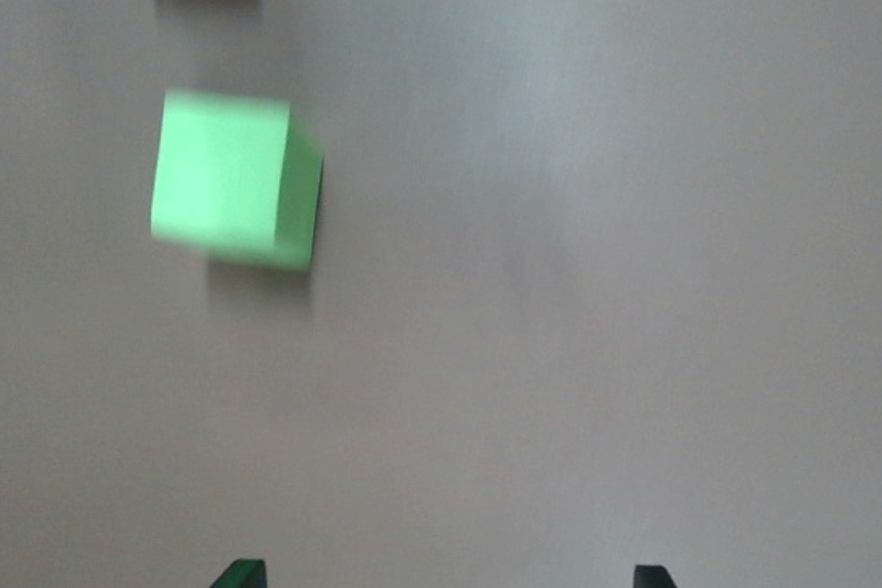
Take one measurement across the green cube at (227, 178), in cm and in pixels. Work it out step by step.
Actual size: about 7.9 cm
Endpoints: (156, 170), (321, 190)
Size in the image = sqrt((321 - 156)^2 + (190 - 170)^2) = 166 px
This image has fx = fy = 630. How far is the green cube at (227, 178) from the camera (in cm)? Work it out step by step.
Distance = focal length * actual size / size in the image = 630 * 7.9 / 166 = 30.0 cm
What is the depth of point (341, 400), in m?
0.34
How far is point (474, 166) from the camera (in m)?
0.34
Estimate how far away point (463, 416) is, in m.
0.34
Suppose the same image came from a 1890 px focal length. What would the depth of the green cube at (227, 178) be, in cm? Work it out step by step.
Distance = focal length * actual size / size in the image = 1890 * 7.9 / 166 = 89.9 cm
